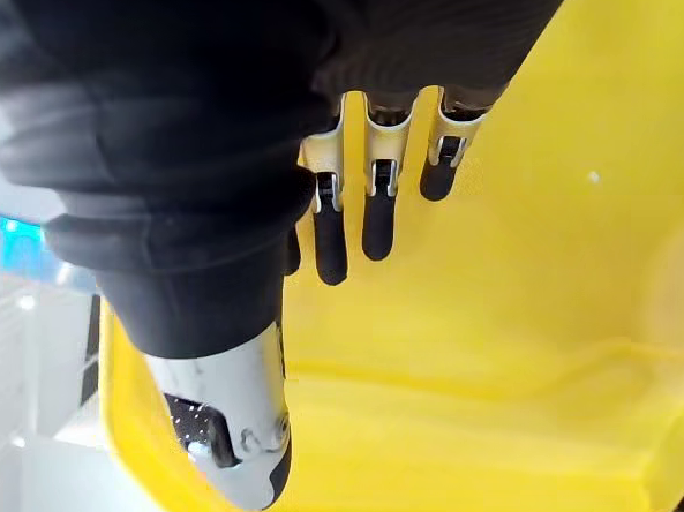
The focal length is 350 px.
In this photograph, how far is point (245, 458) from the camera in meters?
0.07

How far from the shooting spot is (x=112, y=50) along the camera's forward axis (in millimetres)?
36

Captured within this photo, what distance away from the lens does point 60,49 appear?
0.116ft

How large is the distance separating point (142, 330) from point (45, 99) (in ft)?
0.12

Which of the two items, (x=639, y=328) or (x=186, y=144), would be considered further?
(x=639, y=328)

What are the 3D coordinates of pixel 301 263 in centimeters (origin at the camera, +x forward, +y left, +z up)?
(16.2, 1.9, -0.3)

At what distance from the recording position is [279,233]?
5.8 cm

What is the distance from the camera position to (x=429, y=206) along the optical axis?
160 millimetres

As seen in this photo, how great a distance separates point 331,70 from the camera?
0.06 m

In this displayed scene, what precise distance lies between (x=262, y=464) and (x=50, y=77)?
0.241 ft

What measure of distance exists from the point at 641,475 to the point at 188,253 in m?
0.30

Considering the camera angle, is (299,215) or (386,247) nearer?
(299,215)

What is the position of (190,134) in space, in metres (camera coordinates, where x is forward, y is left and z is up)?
(0.043, 0.019, 0.015)

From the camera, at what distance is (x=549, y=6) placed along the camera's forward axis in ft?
0.20

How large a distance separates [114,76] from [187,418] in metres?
0.06

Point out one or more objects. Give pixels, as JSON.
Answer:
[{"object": "yellow underside", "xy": [520, 308]}]

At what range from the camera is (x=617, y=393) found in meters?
0.21

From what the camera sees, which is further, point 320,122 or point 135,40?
point 320,122
